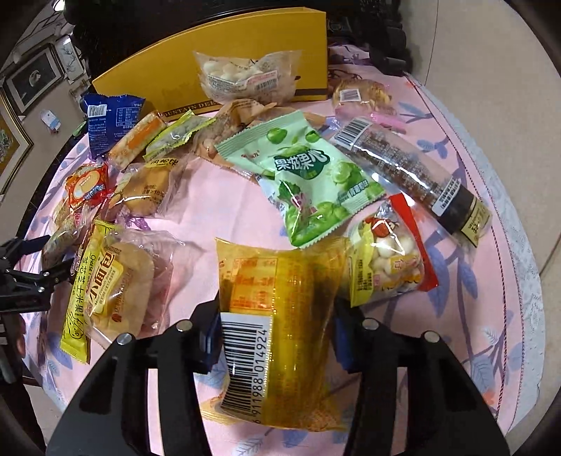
### Of the yellow packet at (280, 315) and the spot at pixel (149, 126), which one is farther from the camera?
The spot at pixel (149, 126)

### Determine the distance from the spot at pixel (149, 126) to the yellow packet at (280, 315).
25.3cm

### Need depth of the spot at pixel (224, 96) from the camera.
18.6cm

### How far is the spot at pixel (440, 220) from where the picture was taken?
12.3cm

### Camera distance of the spot at pixel (304, 331)?
7.9cm

### Between the spot at pixel (332, 60) and the spot at pixel (136, 146), what's the distance?
38.4cm

### How far from the camera would you say the spot at pixel (432, 308) is?
10.8cm

### Is the spot at pixel (136, 146) farther from the camera than the spot at pixel (332, 60), or is it the other way around?
The spot at pixel (332, 60)

